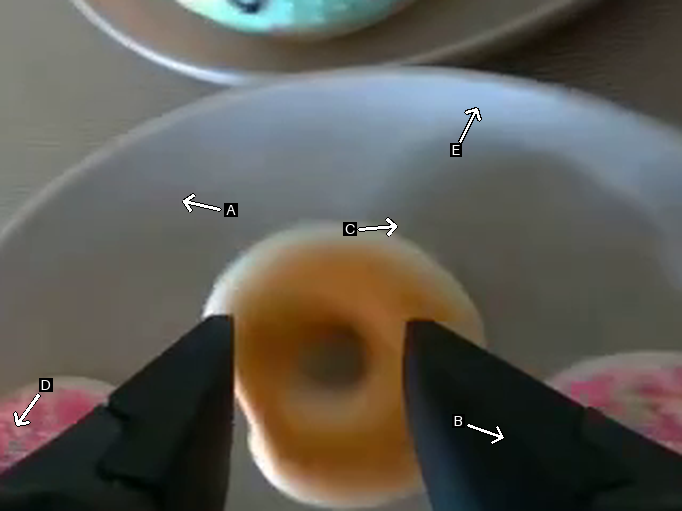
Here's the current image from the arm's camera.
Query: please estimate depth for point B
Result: Measured from the camera, point B is 7.6 cm away.
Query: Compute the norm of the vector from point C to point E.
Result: The straight-line distance between point C and point E is 2.9 cm.
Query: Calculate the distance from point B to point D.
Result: The straight-line distance between point B and point D is 10.5 cm.
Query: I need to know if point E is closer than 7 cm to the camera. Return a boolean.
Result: false
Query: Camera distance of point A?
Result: Measured from the camera, point A is 14.3 cm away.
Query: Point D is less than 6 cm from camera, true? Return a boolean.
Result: false
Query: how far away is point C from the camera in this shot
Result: The z-distance from the camera to point C is 13.7 cm.
